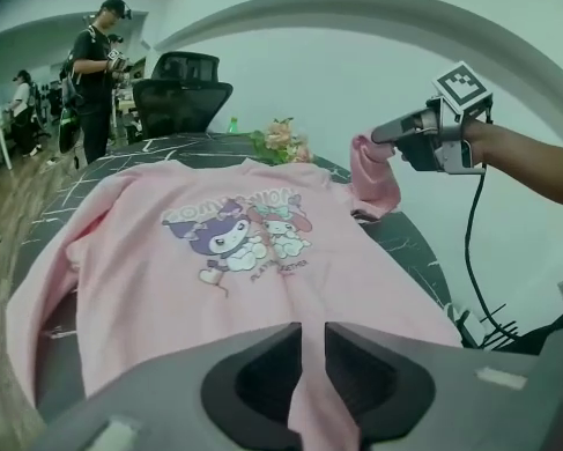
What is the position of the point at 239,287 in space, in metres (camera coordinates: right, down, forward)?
(-0.041, 0.059, 0.162)

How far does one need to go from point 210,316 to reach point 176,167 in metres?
0.27

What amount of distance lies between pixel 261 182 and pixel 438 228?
77.6 centimetres

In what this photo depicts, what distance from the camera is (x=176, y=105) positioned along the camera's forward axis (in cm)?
76.9

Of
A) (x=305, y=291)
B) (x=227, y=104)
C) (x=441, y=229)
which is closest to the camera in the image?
(x=305, y=291)

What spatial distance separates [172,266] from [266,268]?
97 mm

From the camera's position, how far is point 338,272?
203 millimetres

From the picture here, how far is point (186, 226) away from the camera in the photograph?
0.21 m

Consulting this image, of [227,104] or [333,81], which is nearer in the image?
[333,81]

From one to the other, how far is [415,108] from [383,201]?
609 millimetres

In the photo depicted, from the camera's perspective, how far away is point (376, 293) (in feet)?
0.60

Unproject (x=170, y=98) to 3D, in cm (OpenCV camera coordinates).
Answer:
(-56.4, -62.4, 71.4)

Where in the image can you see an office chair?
[180,86]

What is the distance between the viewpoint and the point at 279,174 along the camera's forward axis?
35.7 cm

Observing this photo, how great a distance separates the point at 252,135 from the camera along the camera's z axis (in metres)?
0.40

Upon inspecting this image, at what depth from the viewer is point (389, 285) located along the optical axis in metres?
0.19

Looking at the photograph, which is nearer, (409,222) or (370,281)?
(370,281)

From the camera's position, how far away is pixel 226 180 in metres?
0.31
